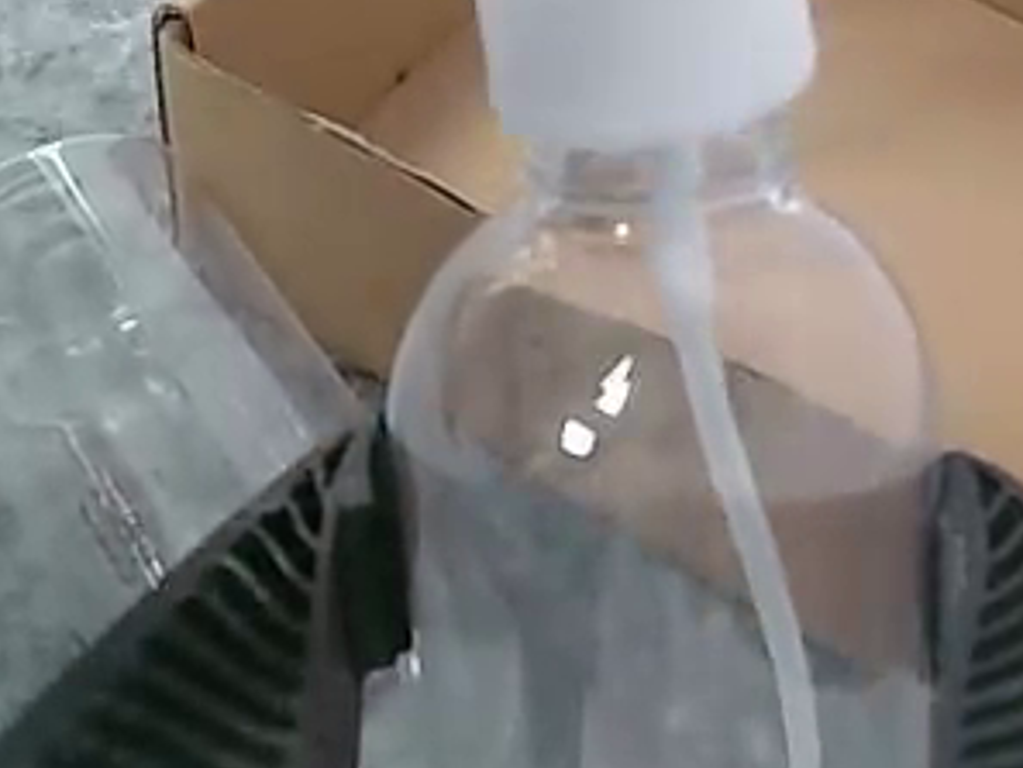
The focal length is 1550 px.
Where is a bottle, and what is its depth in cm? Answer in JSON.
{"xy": [659, 404], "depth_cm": 11.0}
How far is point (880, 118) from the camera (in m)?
0.314
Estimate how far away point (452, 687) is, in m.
0.123
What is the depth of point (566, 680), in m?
0.118
